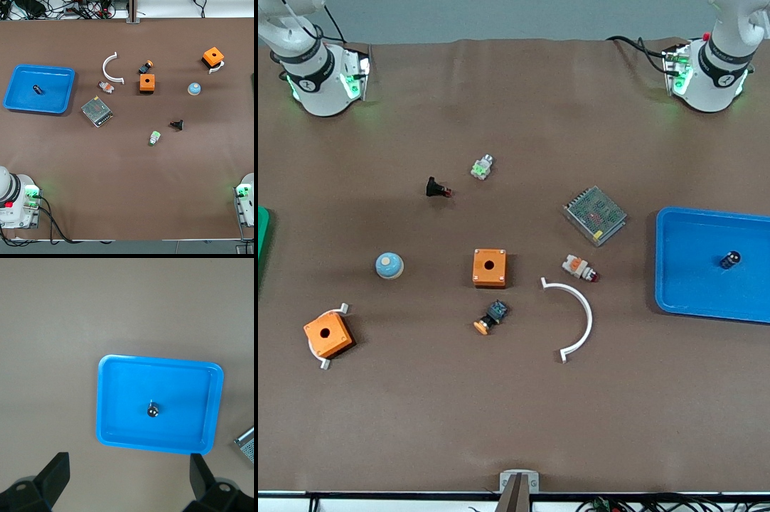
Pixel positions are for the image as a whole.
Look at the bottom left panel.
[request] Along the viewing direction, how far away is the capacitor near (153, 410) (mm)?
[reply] About 544 millimetres.
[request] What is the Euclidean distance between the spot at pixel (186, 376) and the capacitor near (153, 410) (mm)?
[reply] 134 millimetres
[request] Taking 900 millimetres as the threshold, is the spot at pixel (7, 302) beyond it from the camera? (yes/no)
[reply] no
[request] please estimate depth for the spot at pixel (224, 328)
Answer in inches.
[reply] Roughly 20.7 inches.
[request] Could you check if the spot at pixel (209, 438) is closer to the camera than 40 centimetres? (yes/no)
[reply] no
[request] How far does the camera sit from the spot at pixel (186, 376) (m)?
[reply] Approximately 0.560 metres.
